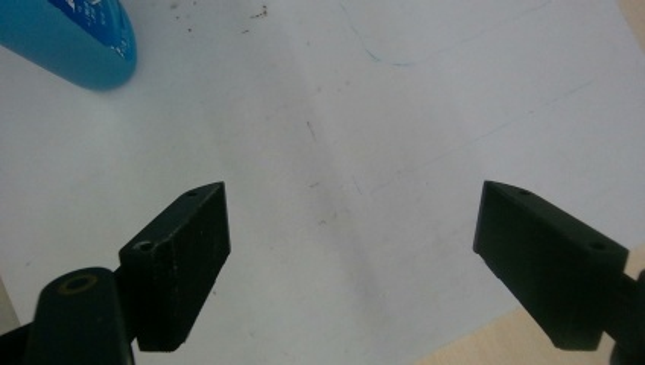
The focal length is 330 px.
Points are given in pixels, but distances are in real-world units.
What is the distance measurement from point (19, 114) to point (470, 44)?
0.334m

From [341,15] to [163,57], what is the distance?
135mm

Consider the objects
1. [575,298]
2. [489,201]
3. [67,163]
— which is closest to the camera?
[575,298]

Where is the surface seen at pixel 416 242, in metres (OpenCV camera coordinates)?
(0.069, 0.043, 0.238)

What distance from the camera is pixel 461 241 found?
24.0cm

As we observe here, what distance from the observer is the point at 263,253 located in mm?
233

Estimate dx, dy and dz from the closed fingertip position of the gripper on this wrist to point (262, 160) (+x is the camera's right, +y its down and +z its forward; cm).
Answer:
(-5.1, -2.5, 12.5)

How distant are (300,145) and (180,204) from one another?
16.0 cm

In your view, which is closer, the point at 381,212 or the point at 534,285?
the point at 534,285

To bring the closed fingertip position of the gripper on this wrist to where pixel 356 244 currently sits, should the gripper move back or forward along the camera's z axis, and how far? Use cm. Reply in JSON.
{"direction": "forward", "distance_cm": 12.4}

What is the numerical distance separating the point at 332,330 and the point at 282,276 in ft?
0.172

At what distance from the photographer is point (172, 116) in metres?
0.237

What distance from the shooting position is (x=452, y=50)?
24.9 centimetres

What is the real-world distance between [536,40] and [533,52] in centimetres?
1.0

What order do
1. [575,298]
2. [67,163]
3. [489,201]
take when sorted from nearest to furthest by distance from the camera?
[575,298]
[489,201]
[67,163]

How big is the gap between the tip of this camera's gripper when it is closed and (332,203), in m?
0.125

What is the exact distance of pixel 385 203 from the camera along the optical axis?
23.9 cm

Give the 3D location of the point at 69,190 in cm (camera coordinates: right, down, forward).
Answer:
(-17.7, 0.5, 23.1)

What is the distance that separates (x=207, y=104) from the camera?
238 millimetres

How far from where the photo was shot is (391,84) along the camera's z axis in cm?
24.5

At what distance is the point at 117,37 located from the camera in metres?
0.212

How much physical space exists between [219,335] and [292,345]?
51 mm

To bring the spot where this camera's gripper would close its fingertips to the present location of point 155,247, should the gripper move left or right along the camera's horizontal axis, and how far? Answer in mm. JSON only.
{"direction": "left", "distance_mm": 42}

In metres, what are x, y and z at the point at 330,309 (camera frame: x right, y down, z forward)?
(0.007, 0.089, 0.233)

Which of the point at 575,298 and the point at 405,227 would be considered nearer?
the point at 575,298

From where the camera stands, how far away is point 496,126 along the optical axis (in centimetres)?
24.7

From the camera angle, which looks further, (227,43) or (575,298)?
(227,43)
